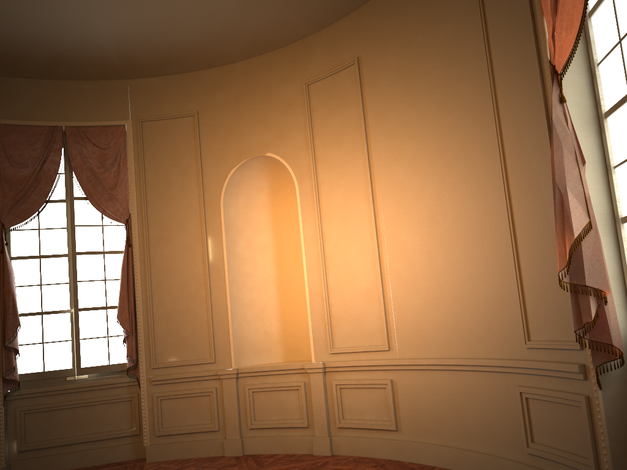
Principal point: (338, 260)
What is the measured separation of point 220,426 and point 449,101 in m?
3.96

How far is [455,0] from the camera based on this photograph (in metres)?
4.23

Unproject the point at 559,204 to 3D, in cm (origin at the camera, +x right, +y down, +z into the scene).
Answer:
(123, -31, 302)

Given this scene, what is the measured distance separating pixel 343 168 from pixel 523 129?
6.99 feet

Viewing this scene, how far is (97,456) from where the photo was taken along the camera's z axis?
19.1ft

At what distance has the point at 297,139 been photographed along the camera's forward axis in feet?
18.7

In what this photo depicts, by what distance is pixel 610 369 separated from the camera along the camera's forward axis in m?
3.04

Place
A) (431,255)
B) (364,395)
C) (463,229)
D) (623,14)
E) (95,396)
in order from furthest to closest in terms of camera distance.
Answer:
(95,396) → (364,395) → (431,255) → (463,229) → (623,14)

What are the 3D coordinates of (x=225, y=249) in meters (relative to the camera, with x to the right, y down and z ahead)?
(-1.23, -0.12, 5.92)

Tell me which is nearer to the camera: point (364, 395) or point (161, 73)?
point (364, 395)

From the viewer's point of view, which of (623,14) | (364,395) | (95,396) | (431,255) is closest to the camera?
(623,14)

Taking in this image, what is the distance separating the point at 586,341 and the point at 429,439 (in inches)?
77.3

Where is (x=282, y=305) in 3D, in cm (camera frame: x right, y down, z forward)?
(-64, 51, 616)

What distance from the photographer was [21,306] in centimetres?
586

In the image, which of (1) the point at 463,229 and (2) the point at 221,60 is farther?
(2) the point at 221,60

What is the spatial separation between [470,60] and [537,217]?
1.40 m

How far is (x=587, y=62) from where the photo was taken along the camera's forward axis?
3241 millimetres

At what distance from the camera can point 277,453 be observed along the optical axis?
18.1ft

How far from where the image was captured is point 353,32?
531cm

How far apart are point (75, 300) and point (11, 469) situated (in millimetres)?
1820

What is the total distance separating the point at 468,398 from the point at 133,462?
3.71 metres

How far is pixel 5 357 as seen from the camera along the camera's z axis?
17.9 ft
